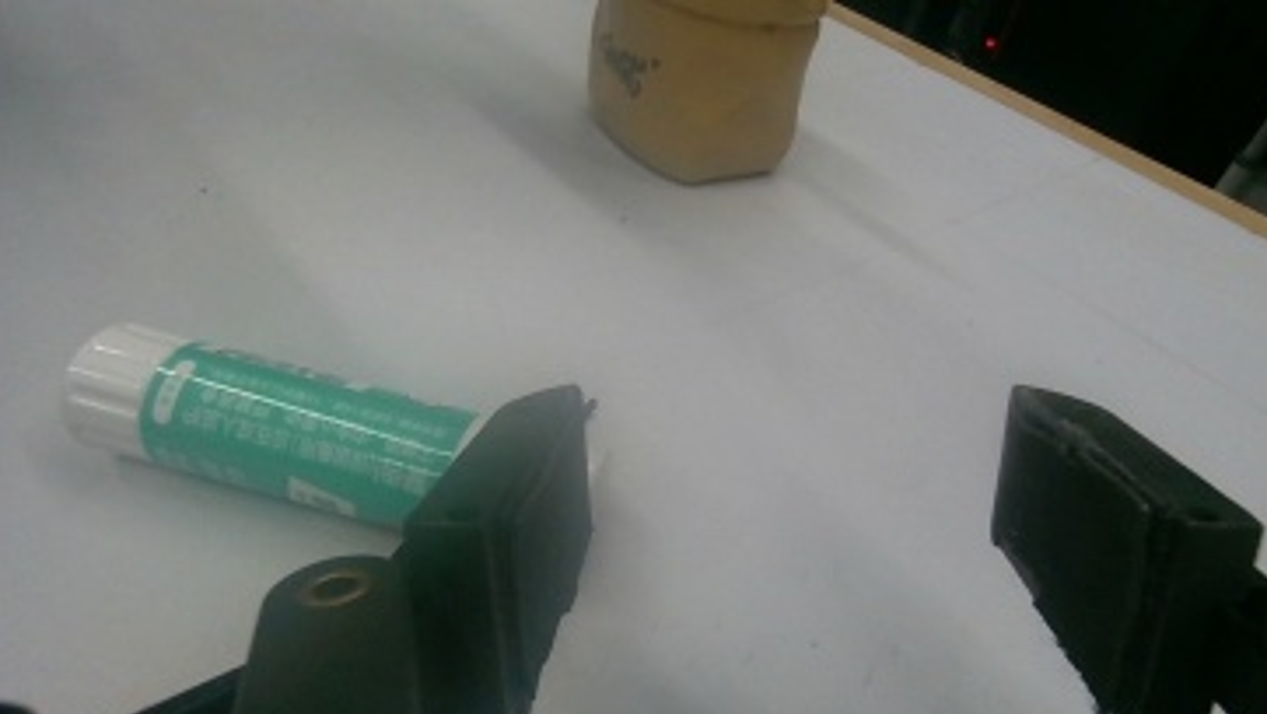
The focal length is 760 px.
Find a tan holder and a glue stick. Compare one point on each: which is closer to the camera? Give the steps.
Tan holder: at (701, 82), depth ≈ 25.2 cm
Glue stick: at (257, 428), depth ≈ 13.6 cm
Compare the depths: 13.6 < 25.2
Answer: glue stick
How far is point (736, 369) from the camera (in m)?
0.208
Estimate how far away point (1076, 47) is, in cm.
160.3
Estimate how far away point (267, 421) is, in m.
0.136
